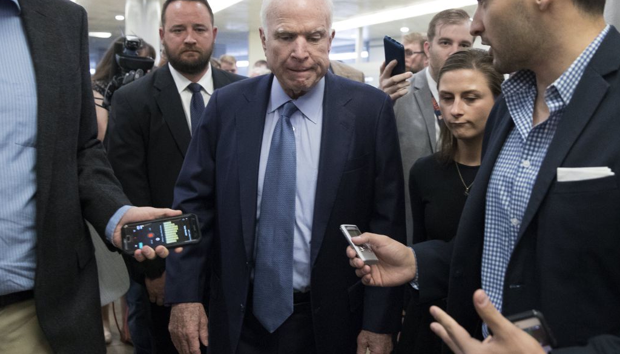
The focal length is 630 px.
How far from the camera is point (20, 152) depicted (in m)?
1.76

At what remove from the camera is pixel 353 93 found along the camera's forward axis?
90.0 inches

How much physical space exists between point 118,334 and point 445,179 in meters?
3.55

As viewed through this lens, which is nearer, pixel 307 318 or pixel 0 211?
pixel 0 211

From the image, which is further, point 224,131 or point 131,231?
point 224,131

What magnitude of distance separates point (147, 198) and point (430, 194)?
1447 millimetres

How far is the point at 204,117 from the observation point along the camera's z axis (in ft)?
7.66

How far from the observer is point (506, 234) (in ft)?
4.97

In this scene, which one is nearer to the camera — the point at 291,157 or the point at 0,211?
the point at 0,211

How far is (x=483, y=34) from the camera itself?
1.57 metres

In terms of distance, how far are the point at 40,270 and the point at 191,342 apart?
2.03ft

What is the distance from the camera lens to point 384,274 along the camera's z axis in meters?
1.80

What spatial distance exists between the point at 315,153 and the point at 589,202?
43.7 inches

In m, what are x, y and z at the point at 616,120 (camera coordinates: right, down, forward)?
(0.62, -0.11, 1.26)

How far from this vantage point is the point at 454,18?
11.6 ft

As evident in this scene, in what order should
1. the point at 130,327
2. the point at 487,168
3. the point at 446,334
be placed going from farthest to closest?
the point at 130,327 > the point at 487,168 > the point at 446,334

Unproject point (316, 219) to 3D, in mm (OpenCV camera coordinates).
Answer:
(22, 142, 2118)

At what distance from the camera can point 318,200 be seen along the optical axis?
6.95 ft

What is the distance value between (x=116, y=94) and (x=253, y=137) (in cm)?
135

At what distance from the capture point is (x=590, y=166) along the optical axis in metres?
1.26

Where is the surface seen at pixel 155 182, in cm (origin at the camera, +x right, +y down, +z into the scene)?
(-77, 3, 314)

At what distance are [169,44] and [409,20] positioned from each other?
12.6 meters

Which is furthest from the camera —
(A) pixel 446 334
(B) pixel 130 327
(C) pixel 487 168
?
(B) pixel 130 327
